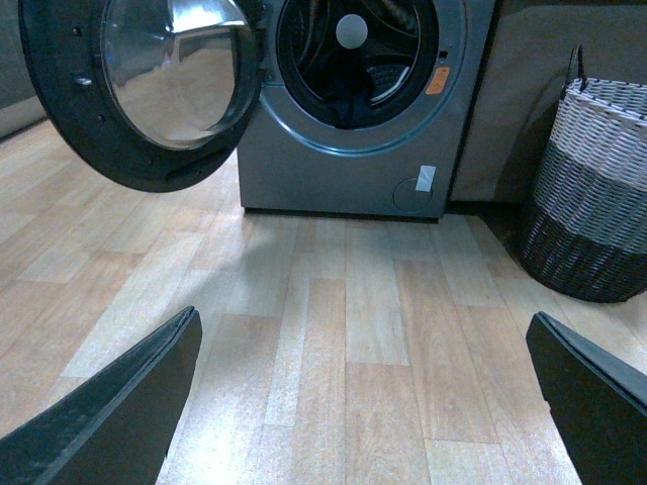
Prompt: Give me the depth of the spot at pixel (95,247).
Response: ~104.2 cm

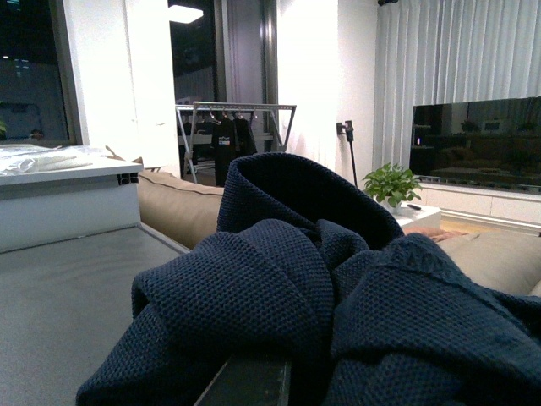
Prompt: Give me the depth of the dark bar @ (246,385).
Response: ~5.7 cm

